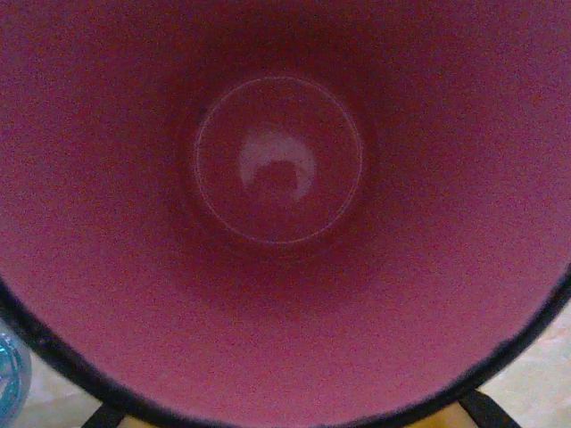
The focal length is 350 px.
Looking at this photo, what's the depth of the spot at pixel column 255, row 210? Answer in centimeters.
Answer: 15.0 cm
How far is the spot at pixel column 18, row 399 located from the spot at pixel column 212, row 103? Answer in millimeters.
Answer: 138 mm
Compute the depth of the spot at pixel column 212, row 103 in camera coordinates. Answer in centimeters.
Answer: 14.0 cm
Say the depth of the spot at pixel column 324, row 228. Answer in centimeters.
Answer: 15.2 cm
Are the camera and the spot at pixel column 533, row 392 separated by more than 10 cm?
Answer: Yes
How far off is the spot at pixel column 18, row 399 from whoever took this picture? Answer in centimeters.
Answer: 13.3 cm
